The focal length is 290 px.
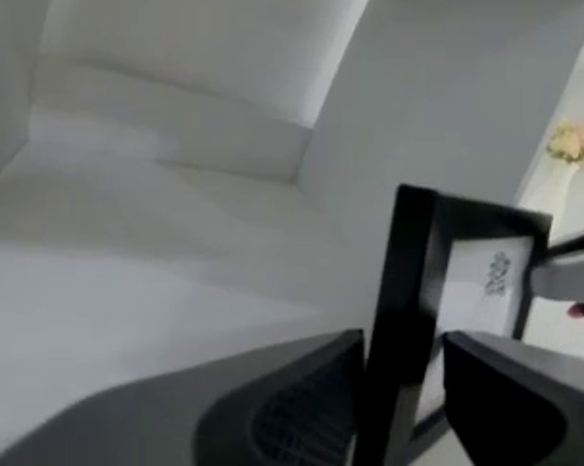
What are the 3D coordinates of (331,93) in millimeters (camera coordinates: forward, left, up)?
(276, -33, 142)

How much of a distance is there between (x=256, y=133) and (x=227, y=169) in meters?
0.046

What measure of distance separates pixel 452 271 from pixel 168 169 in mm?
245

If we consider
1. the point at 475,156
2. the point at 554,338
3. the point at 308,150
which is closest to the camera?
the point at 475,156

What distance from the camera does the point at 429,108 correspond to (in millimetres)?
171

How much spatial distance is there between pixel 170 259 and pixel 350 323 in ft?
0.356

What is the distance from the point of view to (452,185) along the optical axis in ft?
0.516

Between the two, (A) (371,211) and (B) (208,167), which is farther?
(B) (208,167)

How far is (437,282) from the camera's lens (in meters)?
0.093

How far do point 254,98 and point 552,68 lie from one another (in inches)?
10.23

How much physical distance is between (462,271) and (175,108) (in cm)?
25.9

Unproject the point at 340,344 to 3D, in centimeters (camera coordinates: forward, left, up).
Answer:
(10.3, -1.6, -4.0)

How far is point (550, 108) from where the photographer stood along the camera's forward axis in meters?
0.099

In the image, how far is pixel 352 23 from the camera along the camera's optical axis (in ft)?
0.856

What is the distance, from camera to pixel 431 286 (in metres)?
0.092

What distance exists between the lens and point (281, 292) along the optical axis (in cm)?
17.9

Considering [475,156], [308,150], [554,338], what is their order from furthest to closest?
[308,150]
[554,338]
[475,156]

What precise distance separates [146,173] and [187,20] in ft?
0.434

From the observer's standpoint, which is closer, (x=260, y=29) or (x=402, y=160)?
(x=402, y=160)

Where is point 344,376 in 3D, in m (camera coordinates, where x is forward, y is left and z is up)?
(0.100, -0.016, -0.051)

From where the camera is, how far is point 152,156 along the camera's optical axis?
0.266 m

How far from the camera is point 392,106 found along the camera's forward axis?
0.664 feet

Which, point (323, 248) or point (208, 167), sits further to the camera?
point (208, 167)
